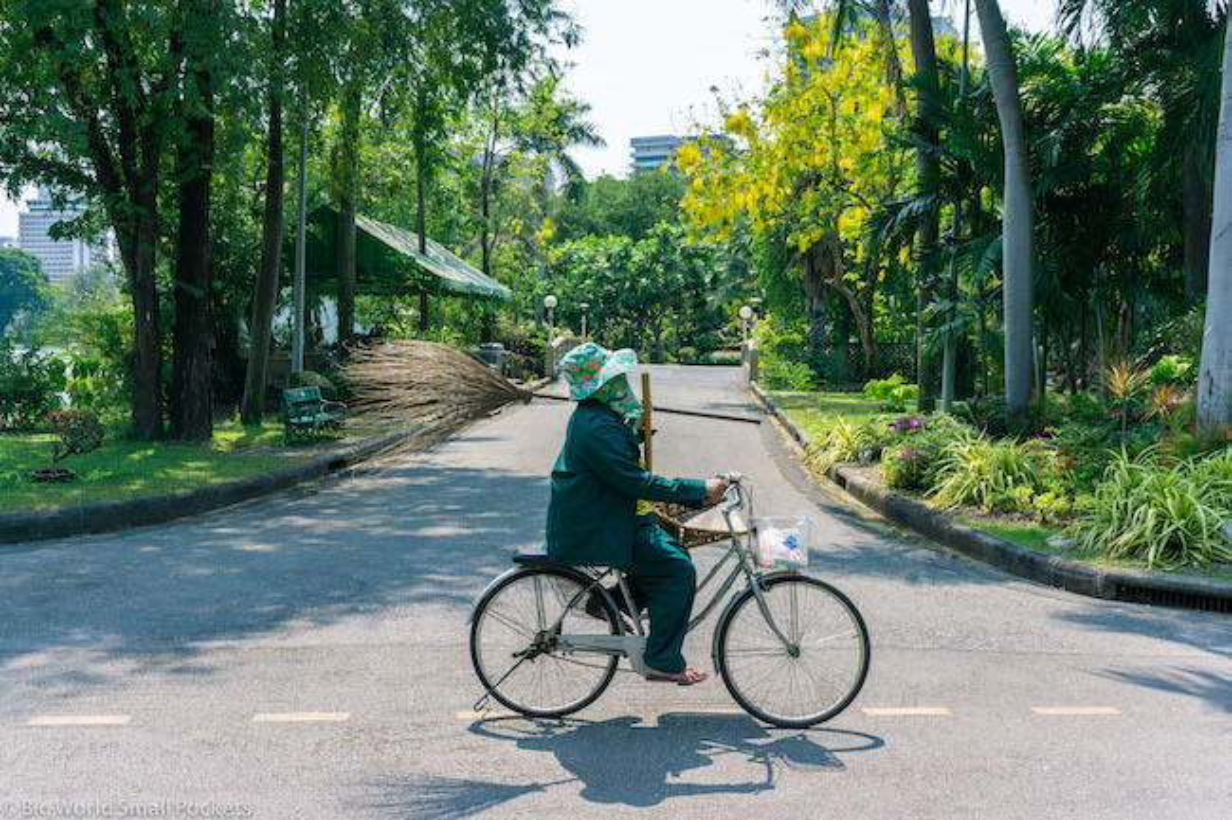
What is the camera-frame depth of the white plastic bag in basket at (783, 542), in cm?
466.0
